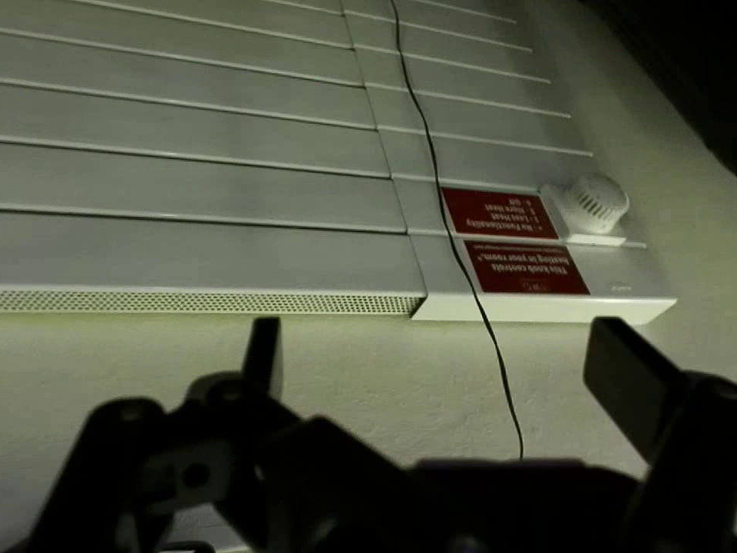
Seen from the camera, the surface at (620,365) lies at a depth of 148 millimeters.
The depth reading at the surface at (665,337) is 524 millimeters.
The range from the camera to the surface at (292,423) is 101 millimeters.
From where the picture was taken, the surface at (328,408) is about 404 millimeters away.
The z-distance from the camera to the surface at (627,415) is 145 millimeters.
